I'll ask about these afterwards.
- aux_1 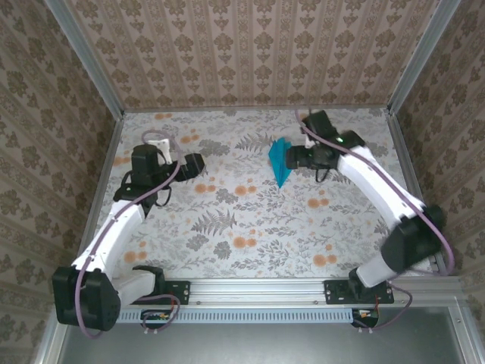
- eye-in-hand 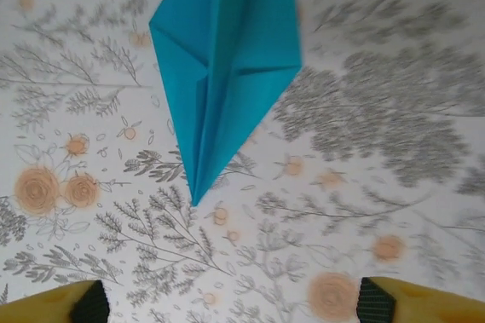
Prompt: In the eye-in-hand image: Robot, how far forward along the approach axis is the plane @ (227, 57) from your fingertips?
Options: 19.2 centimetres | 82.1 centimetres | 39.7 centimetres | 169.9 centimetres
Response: 19.2 centimetres

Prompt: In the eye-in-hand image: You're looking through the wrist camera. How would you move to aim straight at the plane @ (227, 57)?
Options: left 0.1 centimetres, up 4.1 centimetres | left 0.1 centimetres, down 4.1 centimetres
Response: left 0.1 centimetres, up 4.1 centimetres

